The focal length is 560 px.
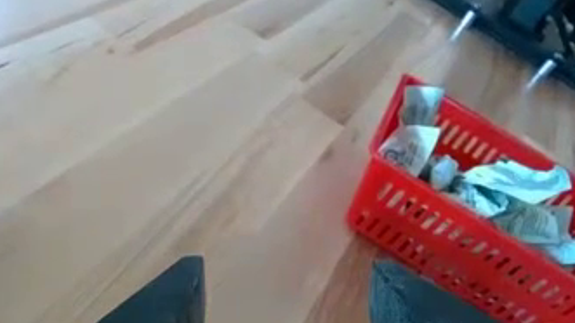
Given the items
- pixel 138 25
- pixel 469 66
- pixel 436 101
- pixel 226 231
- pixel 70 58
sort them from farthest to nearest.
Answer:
pixel 469 66
pixel 138 25
pixel 436 101
pixel 70 58
pixel 226 231

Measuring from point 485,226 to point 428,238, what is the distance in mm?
32

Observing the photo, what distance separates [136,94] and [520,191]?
9.15 inches

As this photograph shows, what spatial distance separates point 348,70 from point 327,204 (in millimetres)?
173

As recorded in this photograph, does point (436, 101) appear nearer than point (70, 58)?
No

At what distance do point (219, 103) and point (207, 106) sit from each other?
0.037 feet

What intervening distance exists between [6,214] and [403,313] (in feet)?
0.666

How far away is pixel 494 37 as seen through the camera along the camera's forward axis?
27.62 inches

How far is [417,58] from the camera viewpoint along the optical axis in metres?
0.554

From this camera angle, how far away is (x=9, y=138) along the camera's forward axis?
0.883 feet

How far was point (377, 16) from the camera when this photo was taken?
0.591 m

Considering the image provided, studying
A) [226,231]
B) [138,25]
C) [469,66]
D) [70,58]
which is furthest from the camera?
[469,66]

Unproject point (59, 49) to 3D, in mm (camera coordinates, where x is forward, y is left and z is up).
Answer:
(336, 139, 68)

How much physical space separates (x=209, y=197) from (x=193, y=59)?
0.130 metres

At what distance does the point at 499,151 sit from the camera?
0.372m

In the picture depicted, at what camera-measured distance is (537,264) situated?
284mm

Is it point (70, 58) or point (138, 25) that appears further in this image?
point (138, 25)

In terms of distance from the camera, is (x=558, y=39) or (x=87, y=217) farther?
(x=558, y=39)

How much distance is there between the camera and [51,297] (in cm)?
21.8

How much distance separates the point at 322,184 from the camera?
34.7cm

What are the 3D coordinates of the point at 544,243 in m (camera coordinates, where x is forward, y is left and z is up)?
(0.324, -0.143, -0.047)

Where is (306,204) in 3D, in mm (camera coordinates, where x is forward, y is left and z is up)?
(328, -10, -25)

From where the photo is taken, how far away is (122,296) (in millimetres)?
233
